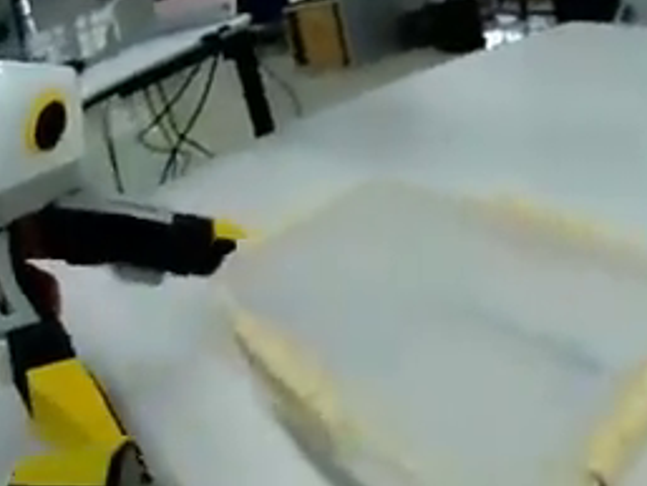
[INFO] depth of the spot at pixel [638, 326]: 8.6 in
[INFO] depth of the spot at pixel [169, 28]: 30.5 in
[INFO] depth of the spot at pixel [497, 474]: 7.1 in
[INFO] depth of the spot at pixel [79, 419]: 6.0 in
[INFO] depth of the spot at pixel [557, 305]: 9.9 in
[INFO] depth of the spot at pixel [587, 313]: 9.4 in
